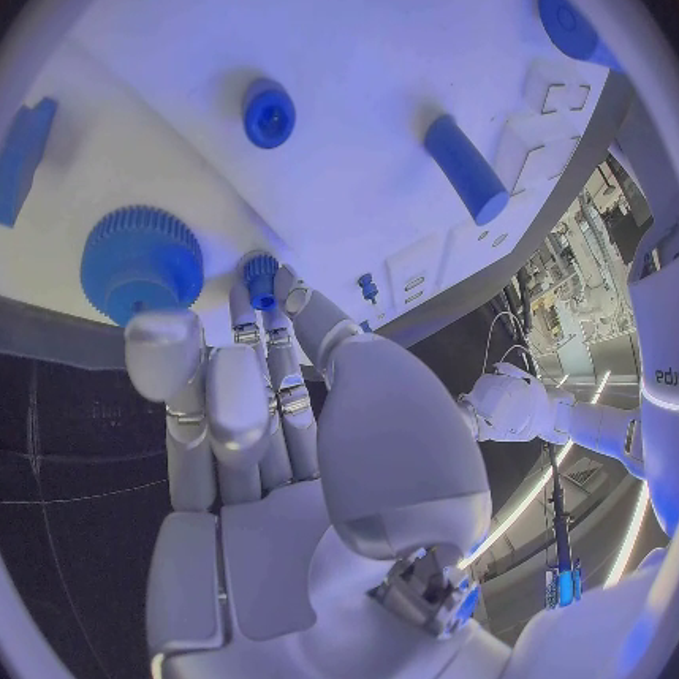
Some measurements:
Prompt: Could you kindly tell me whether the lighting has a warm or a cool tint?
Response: A cool, bluish-purple tint

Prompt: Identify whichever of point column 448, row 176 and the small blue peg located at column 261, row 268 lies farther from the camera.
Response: small blue peg located at column 261, row 268

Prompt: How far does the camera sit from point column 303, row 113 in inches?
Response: 2.2

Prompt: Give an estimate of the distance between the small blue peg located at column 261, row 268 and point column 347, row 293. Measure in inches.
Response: 3.9

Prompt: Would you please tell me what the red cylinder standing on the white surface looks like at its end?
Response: It's blue, not red, with a flat, round end.

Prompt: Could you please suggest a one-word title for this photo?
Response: Robotics

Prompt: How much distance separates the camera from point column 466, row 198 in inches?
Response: 2.7

